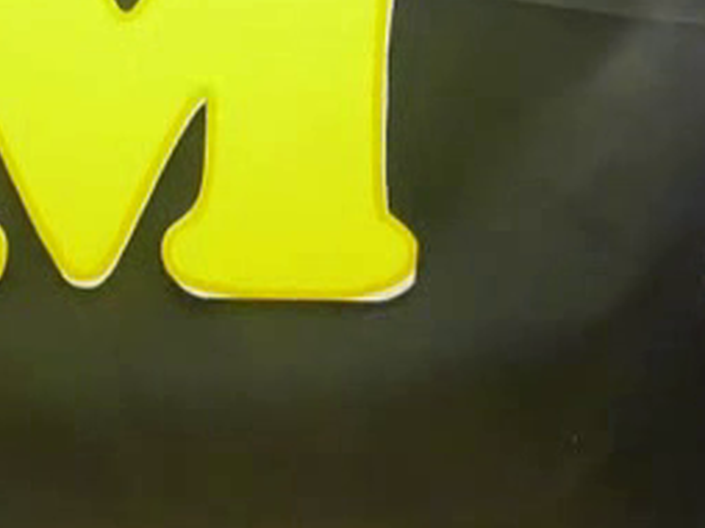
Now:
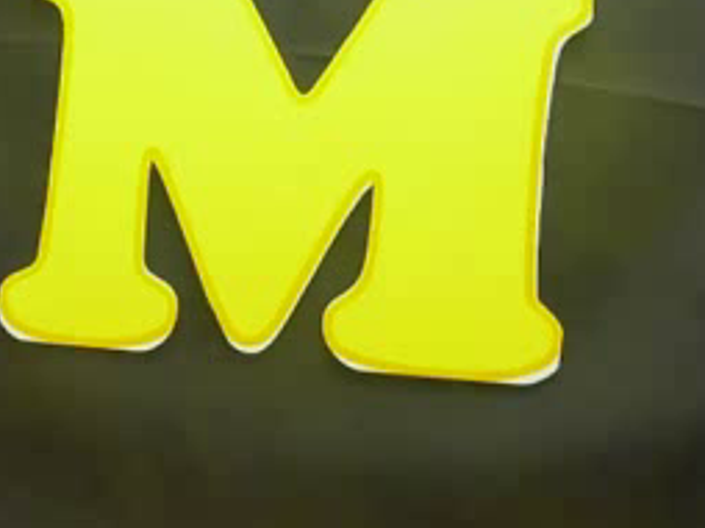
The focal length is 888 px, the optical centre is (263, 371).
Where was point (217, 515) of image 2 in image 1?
[72, 459]
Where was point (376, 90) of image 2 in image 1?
[204, 2]
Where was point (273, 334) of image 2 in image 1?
[110, 267]
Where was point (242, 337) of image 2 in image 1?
[78, 272]
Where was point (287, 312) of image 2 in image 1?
[123, 242]
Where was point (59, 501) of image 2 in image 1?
out of view
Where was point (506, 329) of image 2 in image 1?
[357, 244]
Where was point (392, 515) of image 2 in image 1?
[253, 445]
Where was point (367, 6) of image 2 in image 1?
out of view
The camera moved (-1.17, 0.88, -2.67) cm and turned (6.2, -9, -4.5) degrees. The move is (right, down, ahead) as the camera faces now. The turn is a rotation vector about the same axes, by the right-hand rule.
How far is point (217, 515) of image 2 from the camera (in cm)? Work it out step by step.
Match in image 1: (72, 459)
Lens distortion: too large to triangulate
Estimated depth ≈ 59.8 cm
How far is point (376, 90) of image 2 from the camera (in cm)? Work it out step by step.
Match in image 1: (204, 2)
Lens distortion: too large to triangulate
Estimated depth ≈ 51.3 cm
